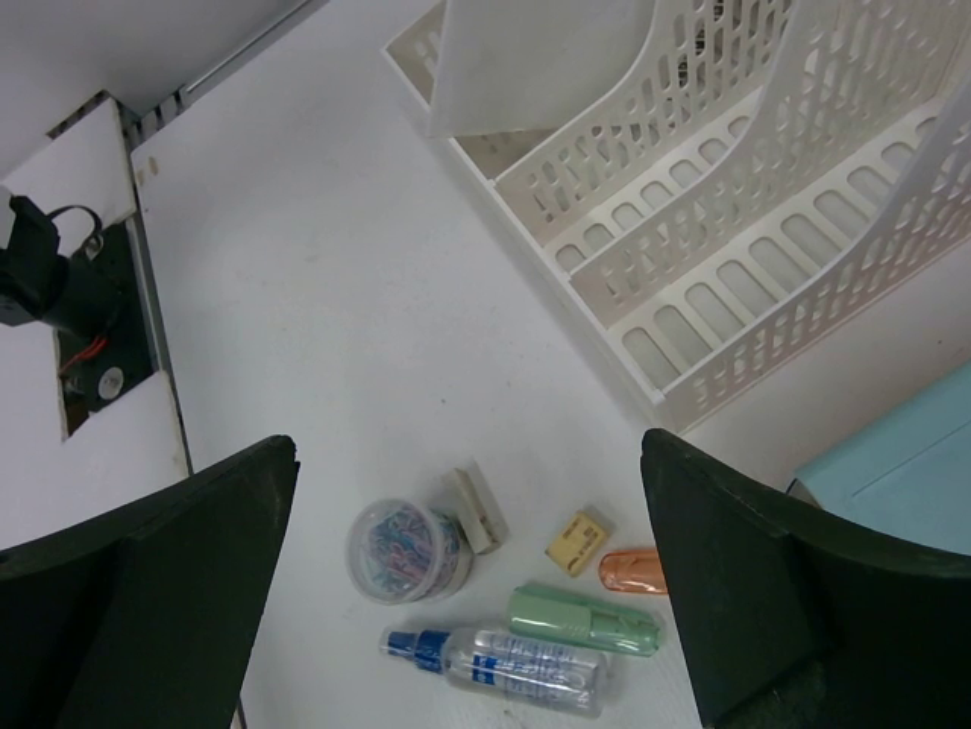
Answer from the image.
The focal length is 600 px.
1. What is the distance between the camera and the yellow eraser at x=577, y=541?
13.5 in
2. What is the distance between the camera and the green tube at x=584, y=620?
12.9 in
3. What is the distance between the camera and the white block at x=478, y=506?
14.8 in
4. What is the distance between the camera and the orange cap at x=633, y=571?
12.9 in
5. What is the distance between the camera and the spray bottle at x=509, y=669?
12.6 in
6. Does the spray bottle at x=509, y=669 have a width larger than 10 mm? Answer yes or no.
yes
